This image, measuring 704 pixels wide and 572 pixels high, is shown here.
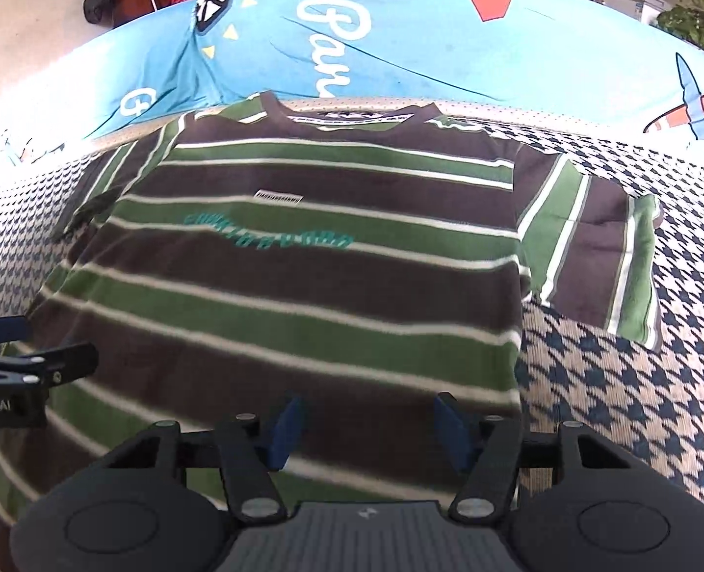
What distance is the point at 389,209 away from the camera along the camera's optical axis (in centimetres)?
25.3

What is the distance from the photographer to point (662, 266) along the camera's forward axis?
208 millimetres

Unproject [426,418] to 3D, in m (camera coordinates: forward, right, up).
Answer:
(0.156, 0.033, -0.060)

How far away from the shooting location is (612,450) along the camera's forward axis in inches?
2.45

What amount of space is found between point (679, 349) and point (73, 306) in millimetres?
437

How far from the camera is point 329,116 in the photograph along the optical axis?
370mm

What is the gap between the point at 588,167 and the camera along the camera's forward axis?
29.0 centimetres

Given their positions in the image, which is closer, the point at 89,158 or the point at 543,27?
the point at 543,27

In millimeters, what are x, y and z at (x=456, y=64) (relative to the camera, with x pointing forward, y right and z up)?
(349, 115, 256)

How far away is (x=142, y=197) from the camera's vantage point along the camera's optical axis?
29.9cm

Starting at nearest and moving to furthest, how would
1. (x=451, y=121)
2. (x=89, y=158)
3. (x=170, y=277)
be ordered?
1. (x=170, y=277)
2. (x=451, y=121)
3. (x=89, y=158)

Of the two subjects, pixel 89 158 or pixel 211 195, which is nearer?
pixel 211 195

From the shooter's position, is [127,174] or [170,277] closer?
[170,277]

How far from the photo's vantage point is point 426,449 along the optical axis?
0.146 metres

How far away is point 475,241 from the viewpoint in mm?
226

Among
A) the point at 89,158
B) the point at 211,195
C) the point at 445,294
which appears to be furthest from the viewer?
the point at 89,158

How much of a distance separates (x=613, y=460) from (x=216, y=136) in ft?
1.320

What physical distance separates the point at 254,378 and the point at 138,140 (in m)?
0.402

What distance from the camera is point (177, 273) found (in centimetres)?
23.6

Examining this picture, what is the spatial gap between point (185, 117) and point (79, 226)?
179 millimetres

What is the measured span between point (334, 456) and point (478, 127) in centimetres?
30.9

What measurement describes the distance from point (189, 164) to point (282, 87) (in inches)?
6.23

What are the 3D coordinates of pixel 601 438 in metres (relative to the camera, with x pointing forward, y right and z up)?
(0.068, 0.061, -0.036)
